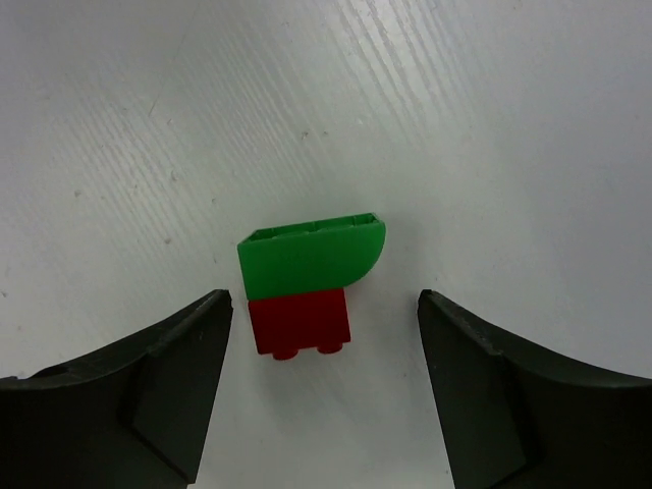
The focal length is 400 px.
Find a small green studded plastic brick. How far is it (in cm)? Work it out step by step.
Location: (329, 254)
Opposite edges: (241, 267), (382, 246)
Apparent size = √((382 − 241)² + (267 − 246)²) = 143 px
Physical size ≈ 4.5 cm
Distance from the camera = focal length × physical size ÷ apparent size = 400 × 4.5 ÷ 143 = 12.6 cm
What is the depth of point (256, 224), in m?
0.156
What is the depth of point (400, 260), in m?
0.158
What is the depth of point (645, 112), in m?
0.147
